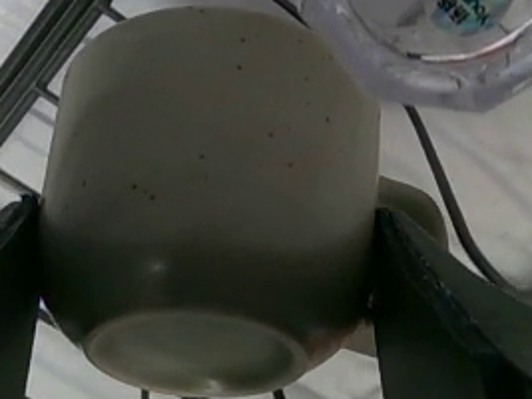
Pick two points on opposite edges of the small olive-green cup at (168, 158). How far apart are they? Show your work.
True size ≈ 7.0 cm
Opposite edges: (77, 56), (338, 349)
Size in pixels = √((338 - 77)² + (349 - 56)²) = 392 px
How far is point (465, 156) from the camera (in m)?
0.244
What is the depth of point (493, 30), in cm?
11.8
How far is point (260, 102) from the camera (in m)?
0.129
